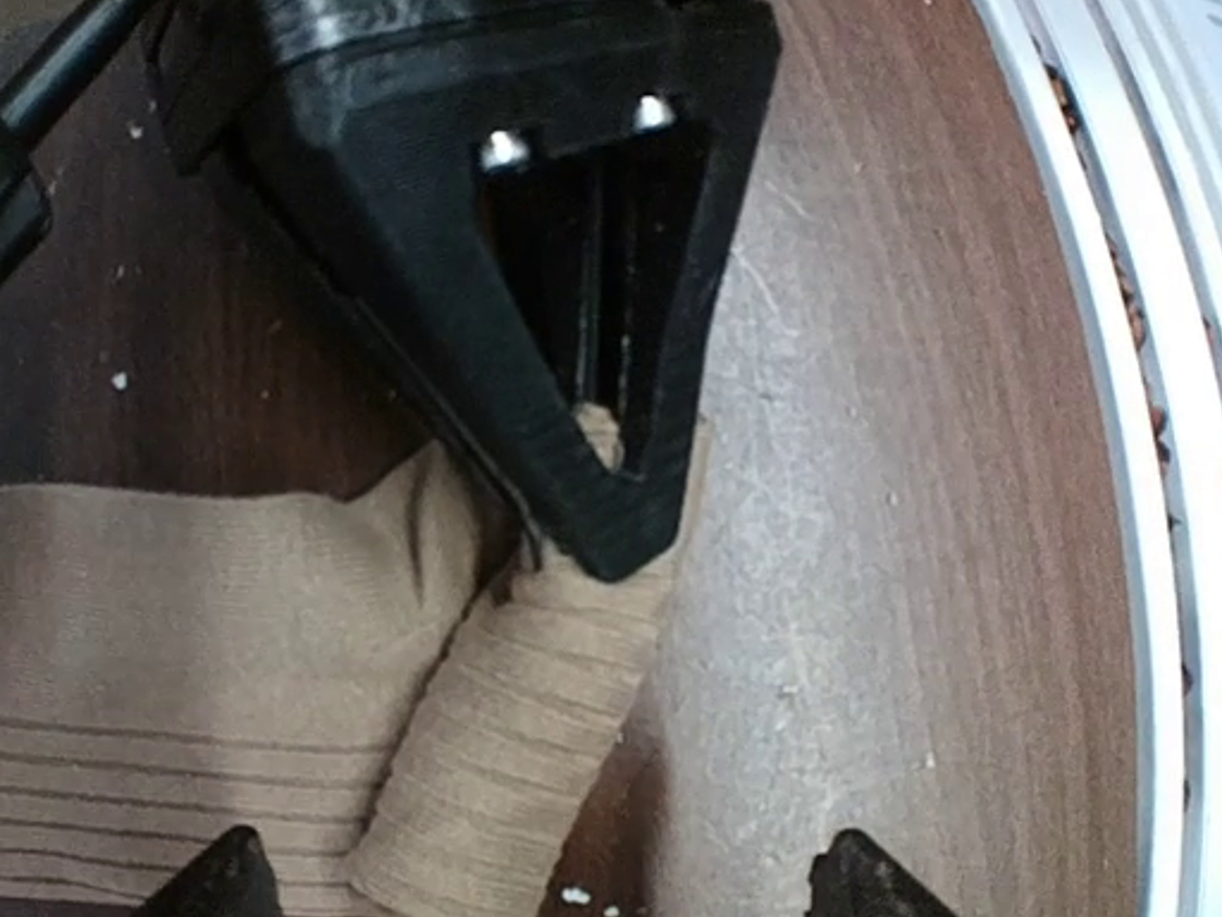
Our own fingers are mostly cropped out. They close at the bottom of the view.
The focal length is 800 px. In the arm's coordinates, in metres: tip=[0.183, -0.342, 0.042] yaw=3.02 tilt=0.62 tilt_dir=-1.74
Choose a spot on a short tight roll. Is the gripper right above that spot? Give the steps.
Short tight roll: pixel (516, 751)
Where the gripper would land: (541, 850)
Error right in the image ≈ -0.003 m
Error up in the image ≈ 0.016 m
Image right, in the arm's axes = (cos(yaw), sin(yaw)) = (cos(3.02), sin(3.02)) = (-0.993, 0.121)
Image up, in the arm's axes = (-sin(yaw), cos(yaw)) = (-0.121, -0.993)
Move = error right · image right + error up · image up = -0.003 · (-0.993, 0.121) + 0.016 · (-0.121, -0.993) = (0.001, -0.016) m
Target = tip + move = (0.183, -0.342) + (0.001, -0.016) = (0.184, -0.358) m
Length of the move = √(0.001² + (-0.016)²) = 0.016 m
Lined up (within 0.02 m)? 0.016 < 0.02, so yes
